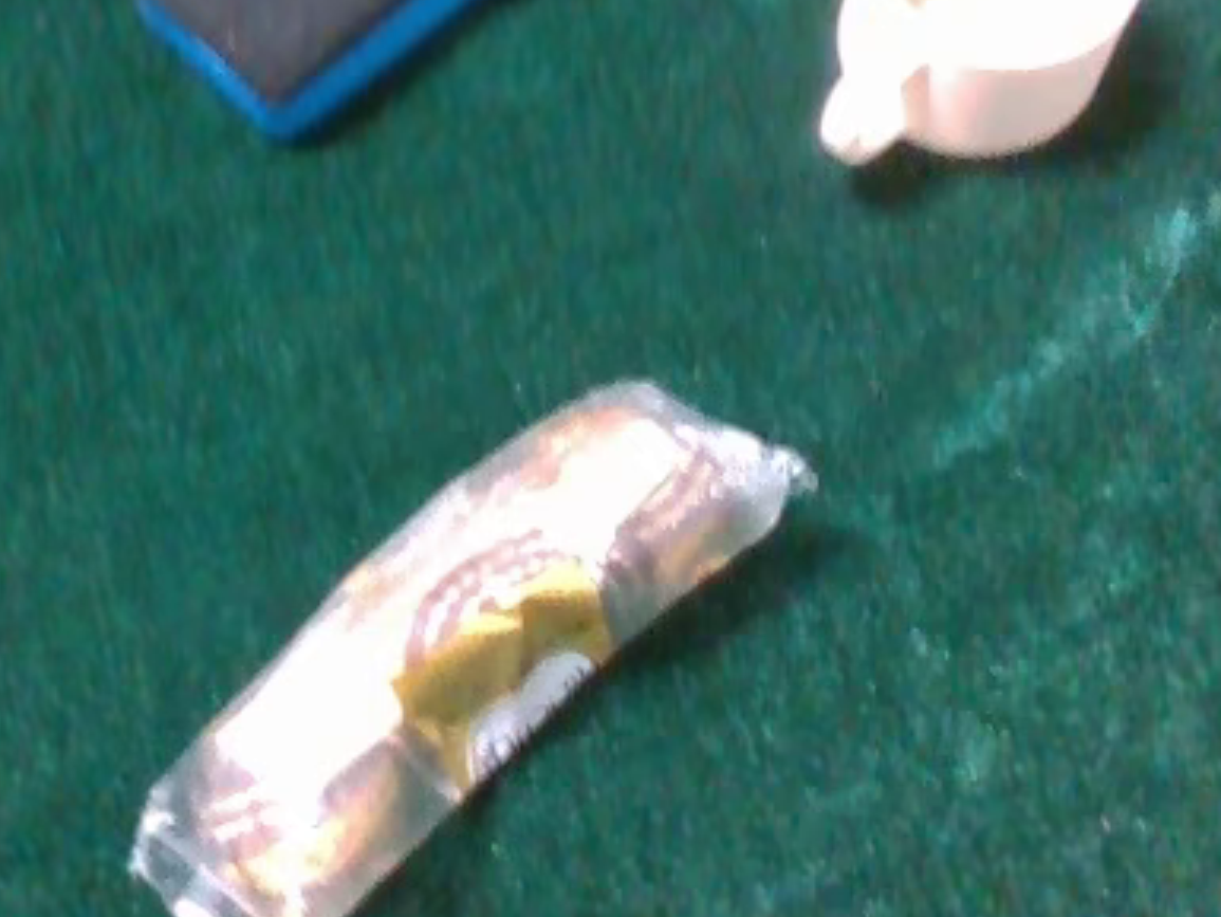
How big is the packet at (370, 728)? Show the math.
Actual size ≈ 12.8 cm
Endpoints: (173, 915), (702, 417)
Size in pixels = √((702 − 173)² + (915 − 417)²) = 727 px
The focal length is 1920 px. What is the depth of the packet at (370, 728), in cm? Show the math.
Depth = focal length × actual size ÷ size in pixels = 1920 × 12.8 ÷ 727 = 33.8 cm
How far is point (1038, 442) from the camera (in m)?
0.380
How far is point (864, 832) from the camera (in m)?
0.348
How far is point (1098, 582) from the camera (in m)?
0.367
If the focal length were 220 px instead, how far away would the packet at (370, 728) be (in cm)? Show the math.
Depth = focal length × actual size ÷ size in pixels = 220 × 12.8 ÷ 727 = 3.9 cm
